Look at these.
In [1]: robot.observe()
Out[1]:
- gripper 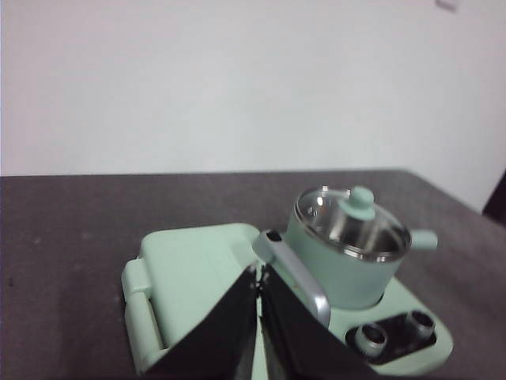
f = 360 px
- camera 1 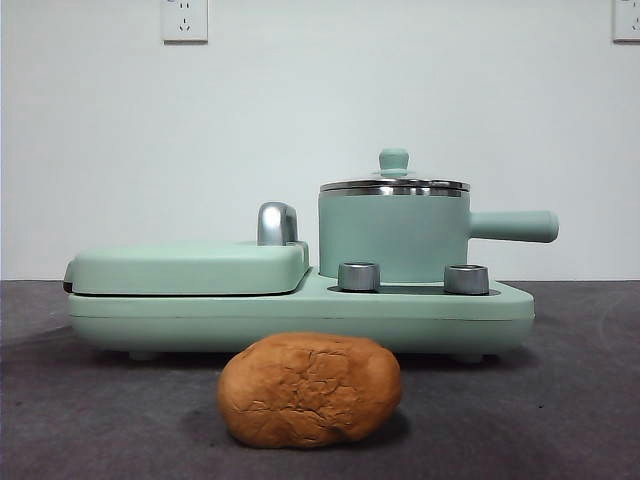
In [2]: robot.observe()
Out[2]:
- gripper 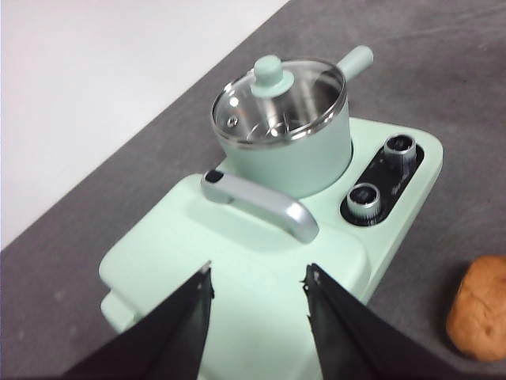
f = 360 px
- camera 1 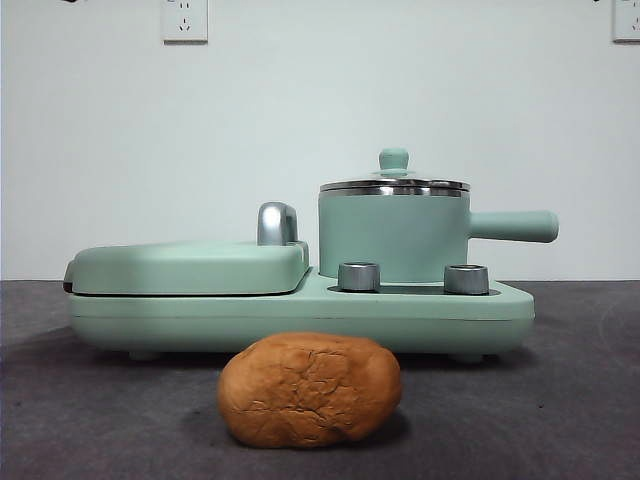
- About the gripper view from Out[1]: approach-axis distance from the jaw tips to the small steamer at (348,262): 0.250 metres.
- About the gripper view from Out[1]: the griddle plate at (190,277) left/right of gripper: Left.
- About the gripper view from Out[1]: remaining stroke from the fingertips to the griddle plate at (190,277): 0.228 metres.
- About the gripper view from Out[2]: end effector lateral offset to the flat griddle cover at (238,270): 0.019 metres to the left.
